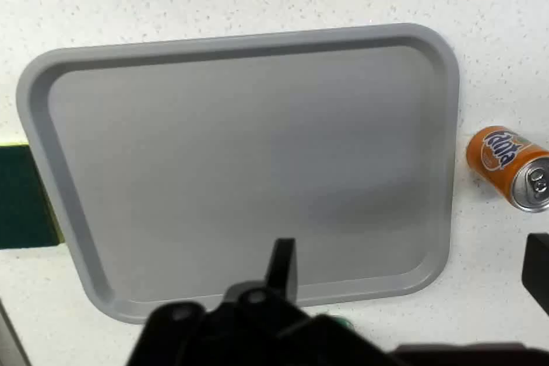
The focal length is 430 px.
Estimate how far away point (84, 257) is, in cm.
45.8
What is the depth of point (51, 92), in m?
0.398
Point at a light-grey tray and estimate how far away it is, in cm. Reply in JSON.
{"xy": [216, 169], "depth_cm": 44.4}
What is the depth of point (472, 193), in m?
0.487
